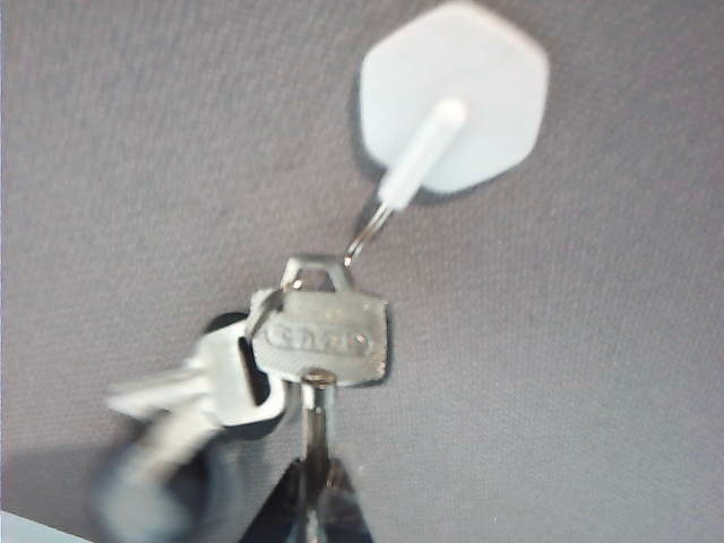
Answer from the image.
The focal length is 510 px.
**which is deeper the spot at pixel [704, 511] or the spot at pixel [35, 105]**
The spot at pixel [704, 511].

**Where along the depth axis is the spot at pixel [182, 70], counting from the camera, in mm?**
92 mm.

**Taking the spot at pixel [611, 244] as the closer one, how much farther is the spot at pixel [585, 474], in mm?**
47 mm.

